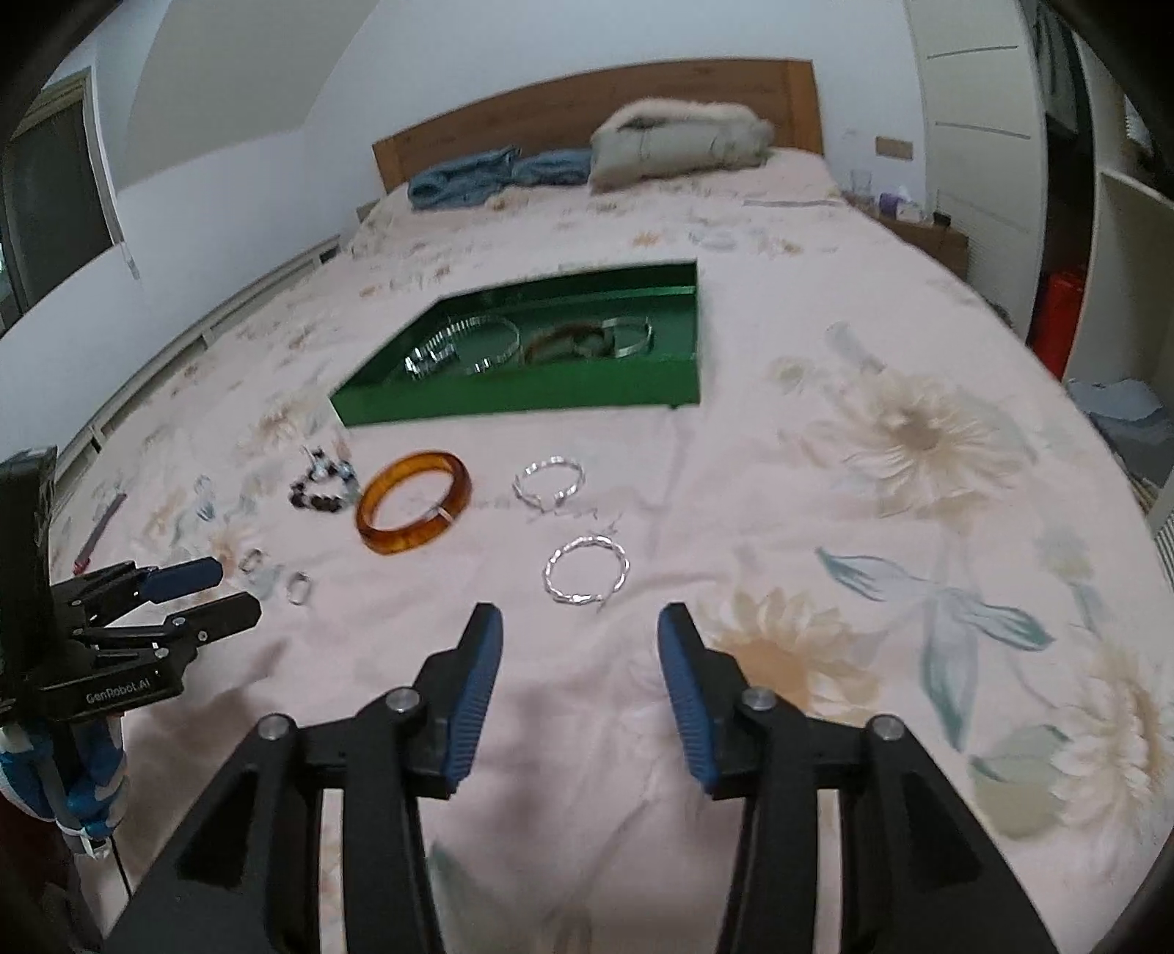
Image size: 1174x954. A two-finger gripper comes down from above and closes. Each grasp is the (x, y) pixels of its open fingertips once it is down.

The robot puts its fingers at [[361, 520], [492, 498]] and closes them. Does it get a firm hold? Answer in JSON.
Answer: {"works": false, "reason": "slips"}

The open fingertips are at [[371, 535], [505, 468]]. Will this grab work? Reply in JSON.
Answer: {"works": false, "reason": "slips"}

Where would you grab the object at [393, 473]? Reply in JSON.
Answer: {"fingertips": [[351, 539], [473, 460]]}

